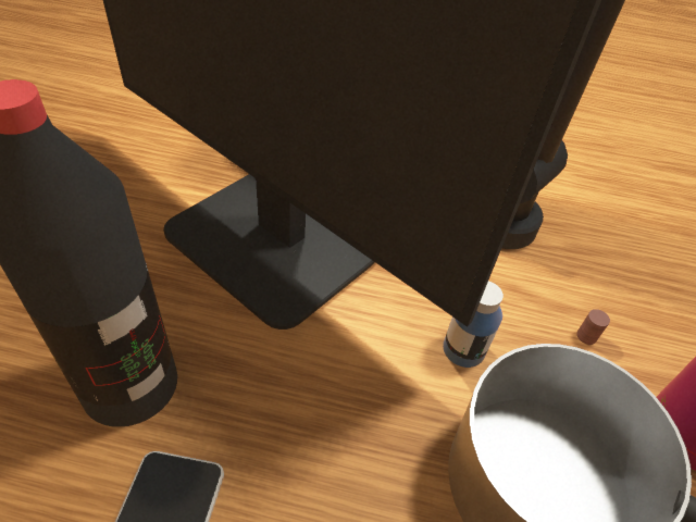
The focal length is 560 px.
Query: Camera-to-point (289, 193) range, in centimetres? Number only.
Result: 58
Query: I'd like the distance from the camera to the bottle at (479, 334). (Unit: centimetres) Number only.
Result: 53
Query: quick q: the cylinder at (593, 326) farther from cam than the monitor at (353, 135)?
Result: Yes.
